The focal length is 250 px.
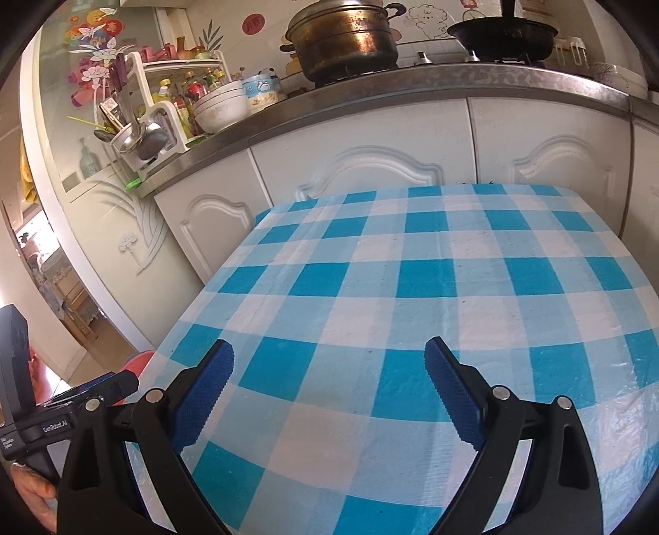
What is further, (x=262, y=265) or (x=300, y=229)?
(x=300, y=229)

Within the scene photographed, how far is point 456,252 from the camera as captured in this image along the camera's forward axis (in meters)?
0.251

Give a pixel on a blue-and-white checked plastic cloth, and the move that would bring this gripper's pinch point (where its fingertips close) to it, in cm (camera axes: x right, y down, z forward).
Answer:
[412,288], offset (7.4, -2.2, 10.0)

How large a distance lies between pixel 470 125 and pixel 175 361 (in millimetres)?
532

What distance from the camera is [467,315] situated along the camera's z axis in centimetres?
18.6

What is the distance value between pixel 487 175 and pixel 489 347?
342 millimetres

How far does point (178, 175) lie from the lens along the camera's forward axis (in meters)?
0.536

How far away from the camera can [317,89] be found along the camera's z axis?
0.329 m

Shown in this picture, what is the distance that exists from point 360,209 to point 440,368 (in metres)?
0.333

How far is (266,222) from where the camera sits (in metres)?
0.462

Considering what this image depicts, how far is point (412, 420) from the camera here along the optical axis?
136mm

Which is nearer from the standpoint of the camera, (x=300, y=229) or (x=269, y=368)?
(x=269, y=368)

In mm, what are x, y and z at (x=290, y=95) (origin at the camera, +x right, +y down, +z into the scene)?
(-152, -662, 772)

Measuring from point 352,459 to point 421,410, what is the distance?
0.054 metres

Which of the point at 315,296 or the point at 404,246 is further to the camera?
the point at 404,246

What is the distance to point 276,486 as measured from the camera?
0.117 meters

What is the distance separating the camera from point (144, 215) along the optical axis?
646 millimetres

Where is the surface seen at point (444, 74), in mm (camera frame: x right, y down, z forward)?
(166, -291, 259)
